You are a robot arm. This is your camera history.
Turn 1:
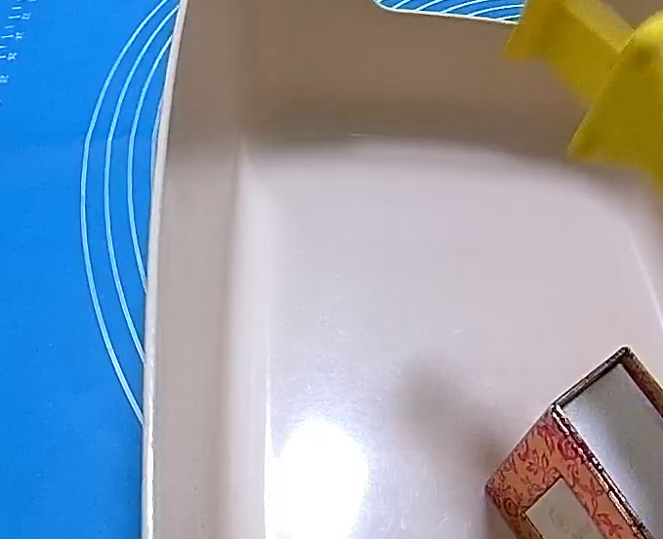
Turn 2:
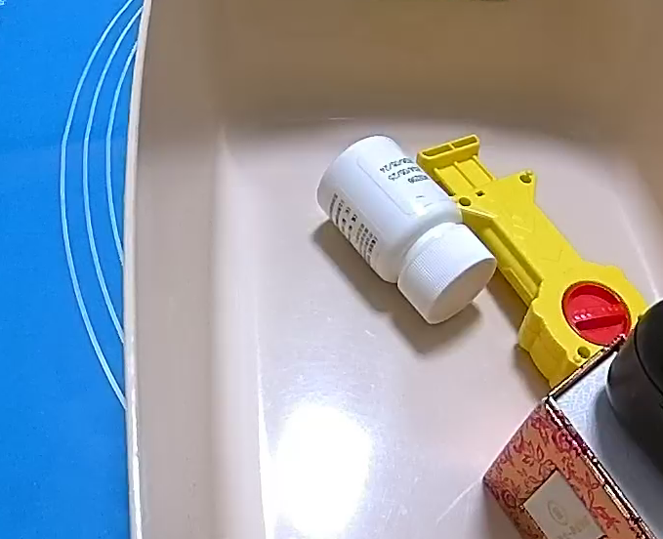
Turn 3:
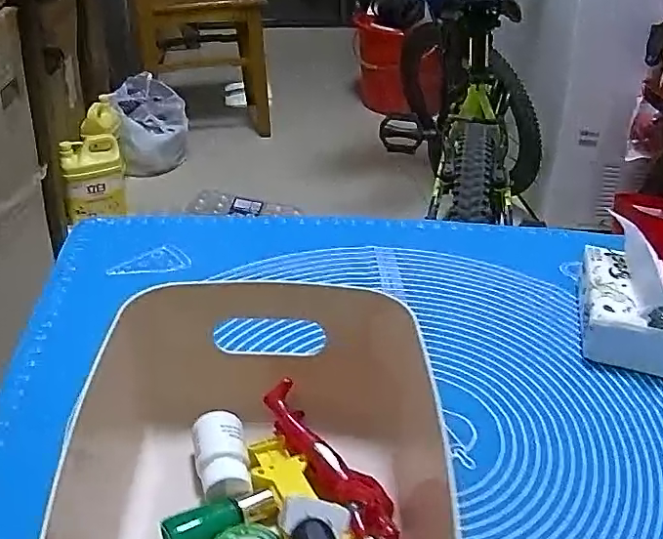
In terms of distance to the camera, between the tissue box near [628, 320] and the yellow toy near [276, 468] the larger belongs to the tissue box.
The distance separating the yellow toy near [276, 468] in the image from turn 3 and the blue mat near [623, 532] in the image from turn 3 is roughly twenty-six centimetres.
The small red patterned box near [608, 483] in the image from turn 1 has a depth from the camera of seventeen centimetres.
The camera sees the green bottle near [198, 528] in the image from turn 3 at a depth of forty-three centimetres.
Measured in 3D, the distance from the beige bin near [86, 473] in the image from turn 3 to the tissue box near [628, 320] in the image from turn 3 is forty-eight centimetres.
